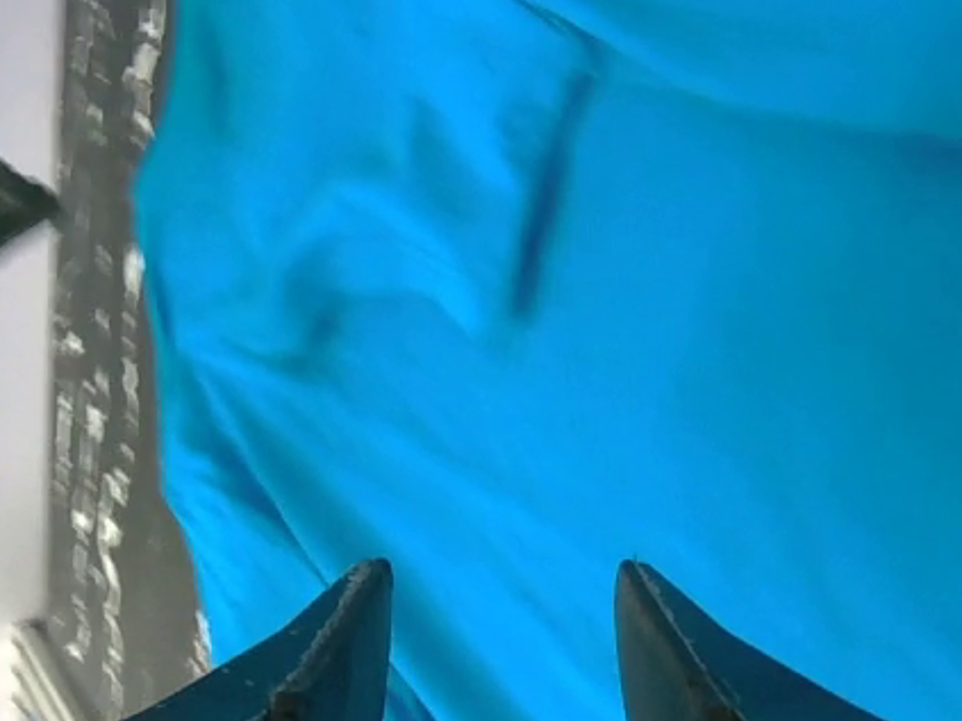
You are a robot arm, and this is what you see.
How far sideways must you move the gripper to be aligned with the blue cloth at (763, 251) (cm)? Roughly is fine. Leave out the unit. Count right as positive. +6
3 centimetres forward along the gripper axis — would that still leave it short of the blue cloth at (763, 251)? yes
